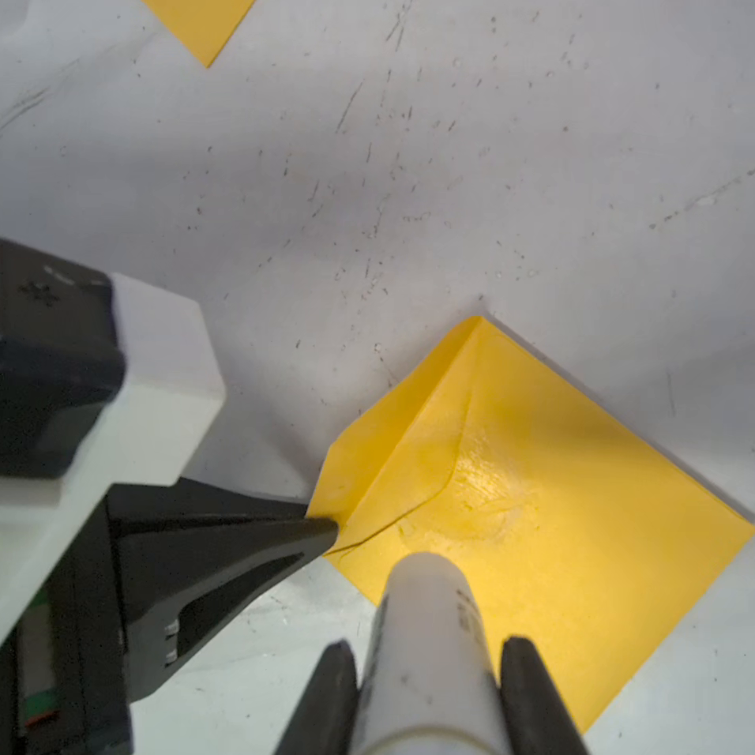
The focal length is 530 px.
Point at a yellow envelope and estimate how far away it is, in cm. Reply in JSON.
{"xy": [488, 469], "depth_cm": 19.7}
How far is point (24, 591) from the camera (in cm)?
11.2
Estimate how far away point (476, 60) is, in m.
0.197
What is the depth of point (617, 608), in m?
0.186
